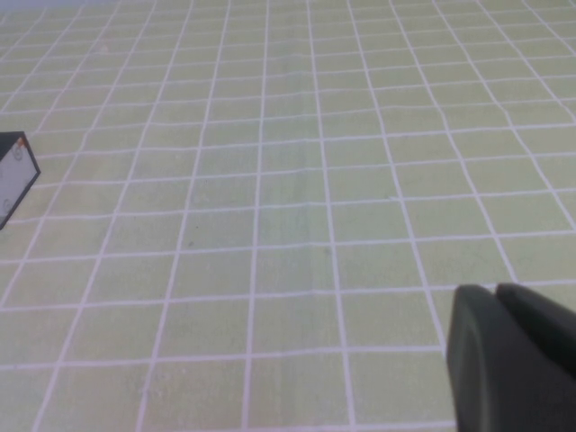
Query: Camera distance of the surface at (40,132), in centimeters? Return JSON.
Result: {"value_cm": 46.9}
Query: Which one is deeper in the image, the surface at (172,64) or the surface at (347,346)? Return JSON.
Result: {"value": "surface at (172,64)"}
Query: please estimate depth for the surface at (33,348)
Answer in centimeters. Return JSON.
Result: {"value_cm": 29.8}
